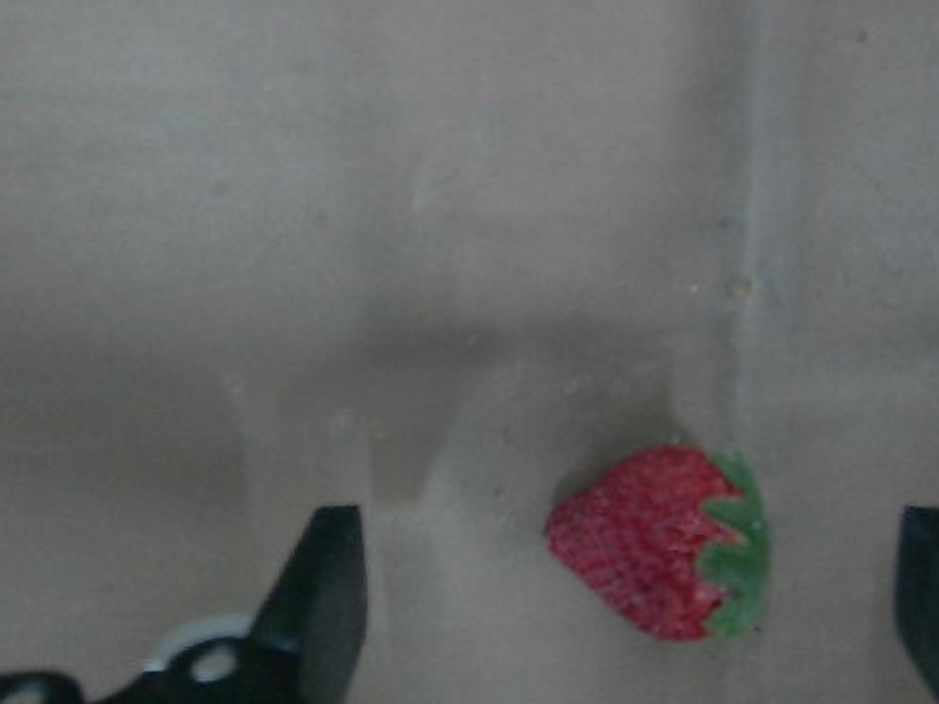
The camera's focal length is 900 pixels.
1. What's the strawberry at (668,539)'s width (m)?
0.042
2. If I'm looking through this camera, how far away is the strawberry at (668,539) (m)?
0.160
